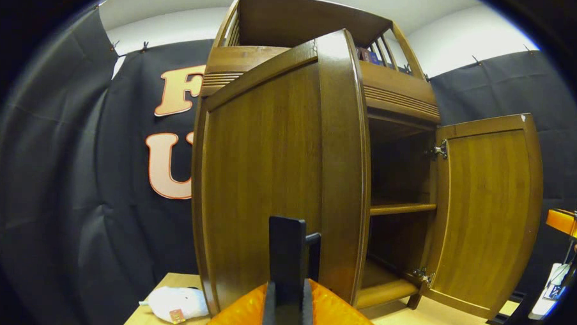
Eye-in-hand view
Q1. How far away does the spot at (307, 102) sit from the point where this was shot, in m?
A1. 0.184 m

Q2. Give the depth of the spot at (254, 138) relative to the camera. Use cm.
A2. 23.1 cm

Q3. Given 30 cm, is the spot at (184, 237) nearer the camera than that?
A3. no

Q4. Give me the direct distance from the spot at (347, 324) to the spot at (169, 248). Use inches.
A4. 38.0 in

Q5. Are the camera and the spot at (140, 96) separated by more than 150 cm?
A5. no

